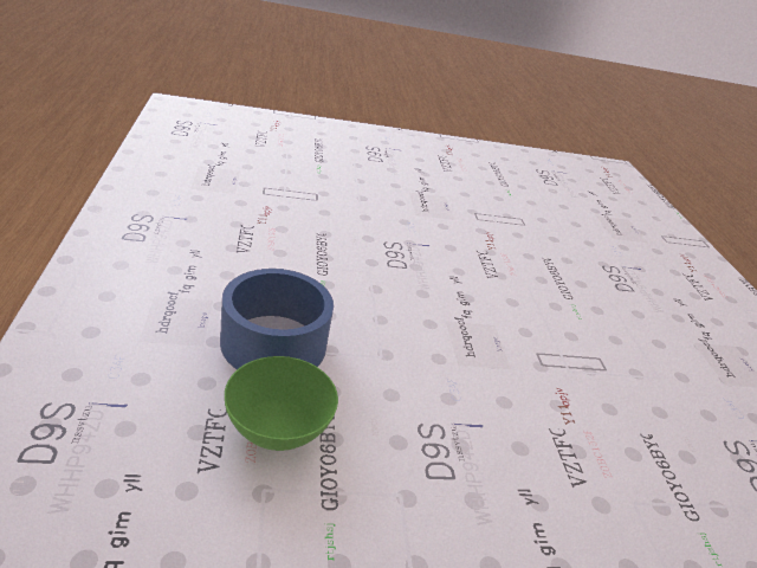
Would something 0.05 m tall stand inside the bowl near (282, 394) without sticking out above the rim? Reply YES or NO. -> NO.
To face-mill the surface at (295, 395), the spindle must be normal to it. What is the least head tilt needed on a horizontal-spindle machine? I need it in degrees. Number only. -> 39
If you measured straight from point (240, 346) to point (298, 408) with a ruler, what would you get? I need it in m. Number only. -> 0.07
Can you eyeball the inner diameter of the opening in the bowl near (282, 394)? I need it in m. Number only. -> 0.08
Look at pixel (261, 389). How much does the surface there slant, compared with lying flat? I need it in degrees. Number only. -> 54
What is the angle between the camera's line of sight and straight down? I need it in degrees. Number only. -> 56
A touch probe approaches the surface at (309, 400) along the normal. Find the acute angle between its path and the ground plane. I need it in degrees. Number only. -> 37
